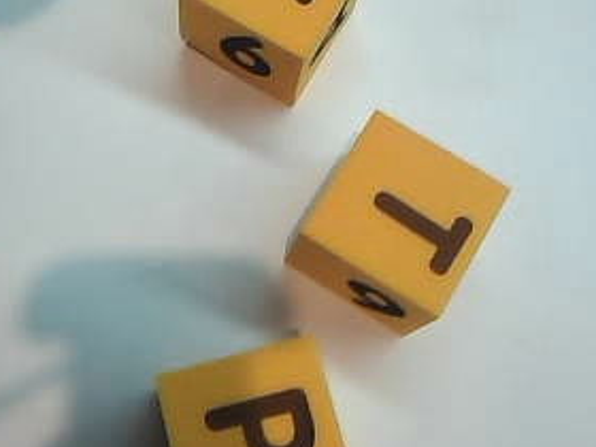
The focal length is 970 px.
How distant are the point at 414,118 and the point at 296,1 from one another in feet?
0.245

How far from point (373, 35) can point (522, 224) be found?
0.302 ft

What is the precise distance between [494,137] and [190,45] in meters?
0.122

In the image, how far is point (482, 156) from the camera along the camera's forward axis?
373mm

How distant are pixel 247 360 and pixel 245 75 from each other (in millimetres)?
118

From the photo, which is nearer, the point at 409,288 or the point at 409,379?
the point at 409,288

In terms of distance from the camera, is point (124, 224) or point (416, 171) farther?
point (124, 224)

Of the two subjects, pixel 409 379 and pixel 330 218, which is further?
pixel 409 379

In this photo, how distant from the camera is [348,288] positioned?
1.106 ft

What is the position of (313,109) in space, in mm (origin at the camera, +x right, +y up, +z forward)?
(6, 44, 369)

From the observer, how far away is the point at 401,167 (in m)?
0.315

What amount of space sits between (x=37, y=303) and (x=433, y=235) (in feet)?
0.460

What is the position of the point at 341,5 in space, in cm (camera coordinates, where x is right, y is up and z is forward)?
(1.5, 7.5, 32.9)

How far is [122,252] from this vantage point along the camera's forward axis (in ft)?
1.141

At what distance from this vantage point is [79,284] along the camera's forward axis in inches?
13.51

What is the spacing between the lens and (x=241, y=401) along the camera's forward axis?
29.2 centimetres

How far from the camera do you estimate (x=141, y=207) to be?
13.87 inches

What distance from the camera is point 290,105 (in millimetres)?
366

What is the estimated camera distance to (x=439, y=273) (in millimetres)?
308

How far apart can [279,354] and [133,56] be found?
0.138m

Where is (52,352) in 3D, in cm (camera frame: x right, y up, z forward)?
(-8.6, -4.5, 33.7)
